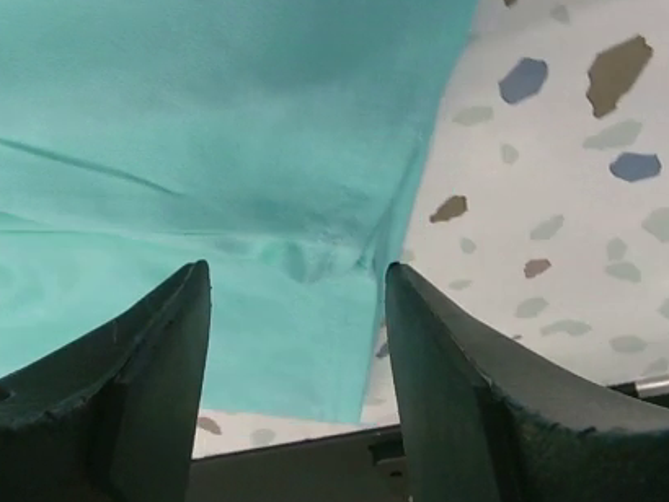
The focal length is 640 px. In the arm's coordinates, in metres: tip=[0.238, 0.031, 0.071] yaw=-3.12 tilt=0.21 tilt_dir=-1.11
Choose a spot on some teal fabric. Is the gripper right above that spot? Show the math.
Teal fabric: at (44, 98)
Spot straight below the gripper: (315, 127)
Gap right in the image ≈ -0.083 m
Gap up in the image ≈ 0.008 m
Image right, in the arm's axes = (cos(yaw), sin(yaw)) = (cos(-3.12), sin(-3.12)) = (-1.000, -0.022)
Image up, in the arm's axes = (-sin(yaw), cos(yaw)) = (0.022, -1.000)
Move = gap right · image right + gap up · image up = -0.083 · (-1.000, -0.022) + 0.008 · (0.022, -1.000) = (0.083, -0.006) m
New position = tip + move = (0.238, 0.031) + (0.083, -0.006) = (0.321, 0.025) m
Distance to move = √(0.083² + (-0.006)²) = 0.083 m
Lined up (within 0.02 m)? 0.083 ≥ 0.02, so no
